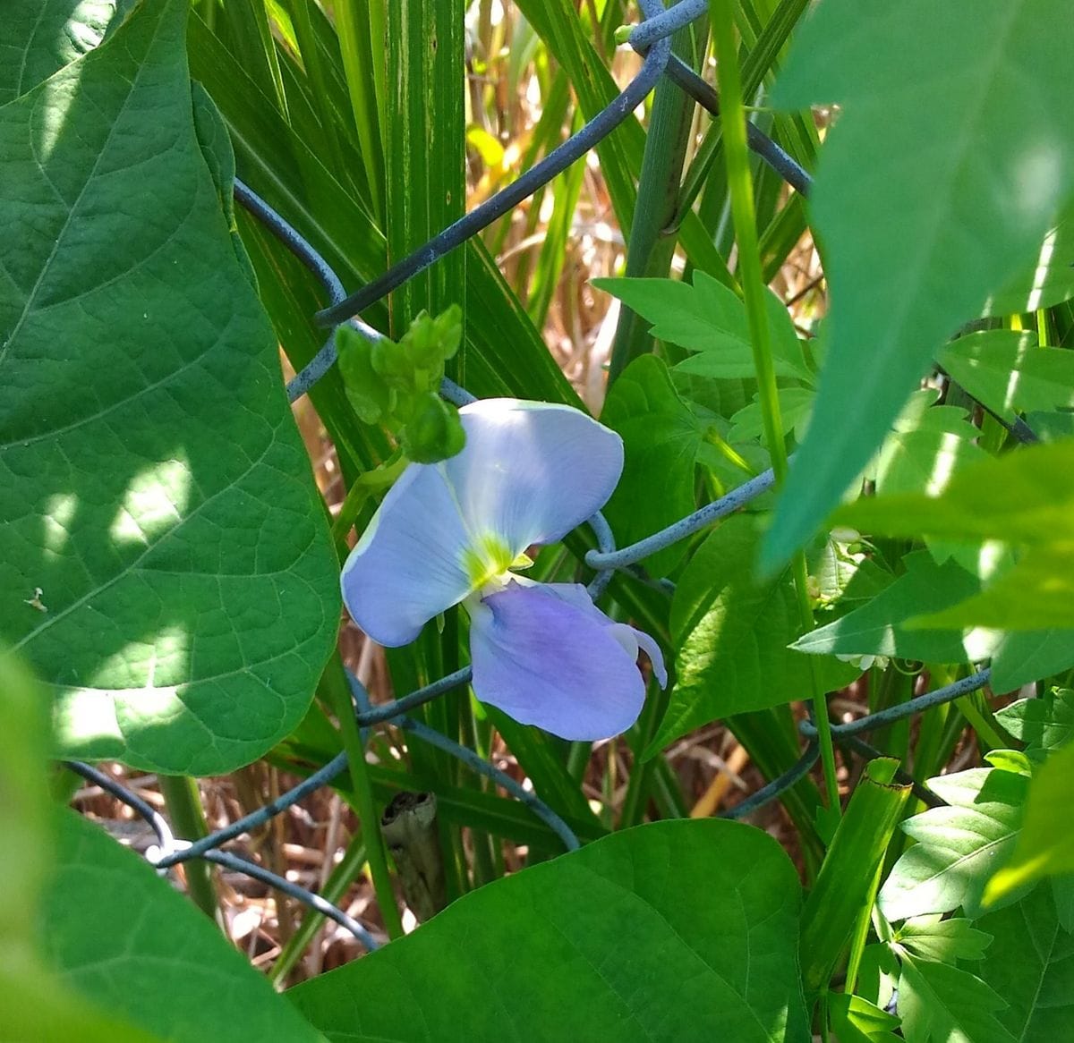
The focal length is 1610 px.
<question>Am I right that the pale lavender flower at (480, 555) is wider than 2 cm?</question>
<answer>yep</answer>
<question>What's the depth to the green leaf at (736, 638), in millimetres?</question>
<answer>roughly 226 mm</answer>
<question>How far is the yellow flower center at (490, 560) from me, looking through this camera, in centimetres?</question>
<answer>roughly 19.5 cm</answer>
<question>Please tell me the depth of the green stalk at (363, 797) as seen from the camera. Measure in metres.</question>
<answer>roughly 0.222 m</answer>
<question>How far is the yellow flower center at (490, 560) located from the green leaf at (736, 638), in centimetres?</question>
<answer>roughly 4.7 cm</answer>
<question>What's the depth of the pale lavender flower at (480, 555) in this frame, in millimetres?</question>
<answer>roughly 193 mm</answer>
